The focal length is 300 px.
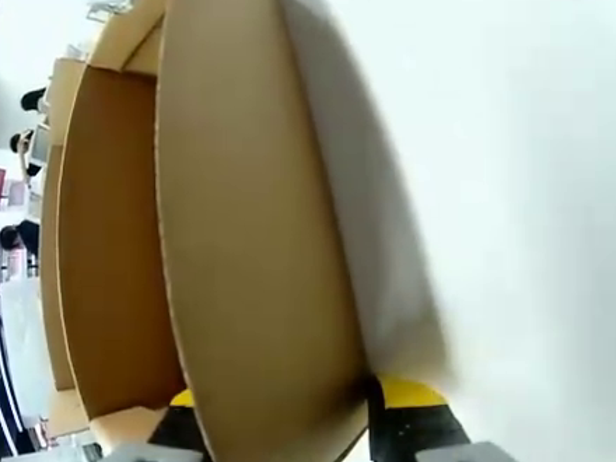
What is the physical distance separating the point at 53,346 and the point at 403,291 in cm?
34.0

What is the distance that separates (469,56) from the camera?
0.328 ft

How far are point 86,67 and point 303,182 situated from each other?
9.31 inches

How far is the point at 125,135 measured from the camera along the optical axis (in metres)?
0.208

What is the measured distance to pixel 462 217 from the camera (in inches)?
4.08

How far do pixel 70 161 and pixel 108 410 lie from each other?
0.597ft

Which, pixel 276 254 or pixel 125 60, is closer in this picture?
pixel 276 254

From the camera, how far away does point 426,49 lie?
0.365ft

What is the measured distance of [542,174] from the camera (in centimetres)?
8.5

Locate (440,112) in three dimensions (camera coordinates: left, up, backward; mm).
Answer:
(-56, 50, -109)

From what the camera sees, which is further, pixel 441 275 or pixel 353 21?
pixel 353 21

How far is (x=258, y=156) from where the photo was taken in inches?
4.11

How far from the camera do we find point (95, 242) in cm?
17.2

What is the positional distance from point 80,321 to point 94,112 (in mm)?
167

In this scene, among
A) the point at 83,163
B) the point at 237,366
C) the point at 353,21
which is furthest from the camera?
the point at 83,163

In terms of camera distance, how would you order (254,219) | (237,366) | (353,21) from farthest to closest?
(353,21), (254,219), (237,366)

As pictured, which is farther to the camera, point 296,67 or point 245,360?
point 296,67

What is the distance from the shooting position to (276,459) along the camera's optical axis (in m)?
0.070

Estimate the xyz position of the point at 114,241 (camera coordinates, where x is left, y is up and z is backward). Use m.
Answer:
(0.142, -0.005, -0.183)

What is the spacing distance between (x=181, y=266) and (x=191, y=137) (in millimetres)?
39

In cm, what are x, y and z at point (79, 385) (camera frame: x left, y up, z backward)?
(14.9, -9.7, -12.8)

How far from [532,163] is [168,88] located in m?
0.129

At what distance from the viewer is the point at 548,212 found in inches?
3.29
